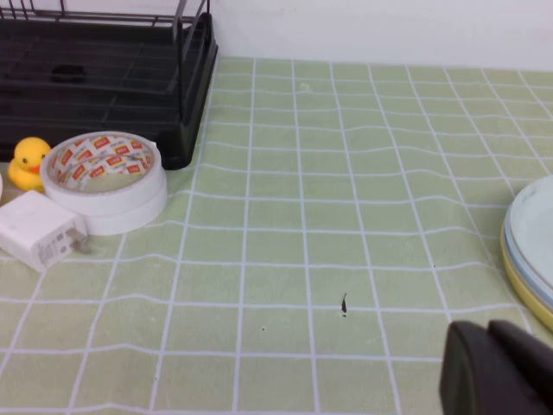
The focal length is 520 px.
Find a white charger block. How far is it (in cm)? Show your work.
Pixel: (35, 225)
Endpoints: (19, 259), (55, 202)
Span in the image = √((55 - 19)² + (259 - 202)²) = 67 px
Actual span ≈ 4.6 cm
Depth = focal length · actual span / span in the image = 520 · 4.6 / 67 = 35.7 cm
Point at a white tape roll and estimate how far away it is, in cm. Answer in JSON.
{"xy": [106, 175], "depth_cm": 46.1}
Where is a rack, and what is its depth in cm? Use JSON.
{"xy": [81, 73], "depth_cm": 56.4}
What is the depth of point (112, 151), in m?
0.453
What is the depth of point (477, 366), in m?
0.095
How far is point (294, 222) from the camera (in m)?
0.422
